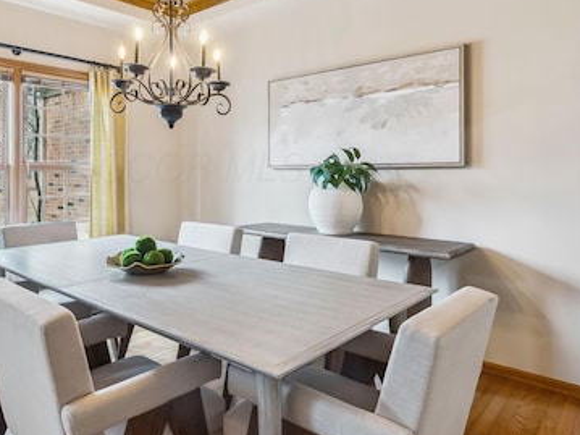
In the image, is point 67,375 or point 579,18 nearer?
point 67,375

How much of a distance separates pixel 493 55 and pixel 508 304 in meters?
1.43

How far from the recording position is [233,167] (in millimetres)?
4023

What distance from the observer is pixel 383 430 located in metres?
1.17

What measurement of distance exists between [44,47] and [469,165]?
3094 mm

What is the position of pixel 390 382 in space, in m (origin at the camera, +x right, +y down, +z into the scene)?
(0.22, 0.38, 1.21)

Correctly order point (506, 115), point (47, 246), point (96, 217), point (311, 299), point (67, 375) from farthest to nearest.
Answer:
point (96, 217) > point (506, 115) > point (47, 246) > point (311, 299) > point (67, 375)

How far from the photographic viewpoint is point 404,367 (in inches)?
46.8

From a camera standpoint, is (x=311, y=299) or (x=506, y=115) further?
(x=506, y=115)

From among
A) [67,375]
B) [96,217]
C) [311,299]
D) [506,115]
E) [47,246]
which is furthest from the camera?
[96,217]

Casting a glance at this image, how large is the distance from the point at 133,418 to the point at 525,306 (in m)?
2.38

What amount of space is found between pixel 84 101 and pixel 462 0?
9.31 feet

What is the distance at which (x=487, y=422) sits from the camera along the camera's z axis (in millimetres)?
2517

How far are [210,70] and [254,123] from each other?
2.06 meters

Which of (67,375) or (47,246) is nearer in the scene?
(67,375)

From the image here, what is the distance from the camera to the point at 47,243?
2.72 m

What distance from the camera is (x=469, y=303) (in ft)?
4.48

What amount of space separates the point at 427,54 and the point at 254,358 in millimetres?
2439

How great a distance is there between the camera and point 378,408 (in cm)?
124

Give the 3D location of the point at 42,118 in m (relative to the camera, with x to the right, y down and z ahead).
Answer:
(-1.97, -0.78, 3.32)

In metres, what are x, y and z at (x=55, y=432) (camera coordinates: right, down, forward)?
(-0.60, 0.55, 1.14)

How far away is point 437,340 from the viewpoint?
114 cm

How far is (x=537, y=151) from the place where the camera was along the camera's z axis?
2805mm
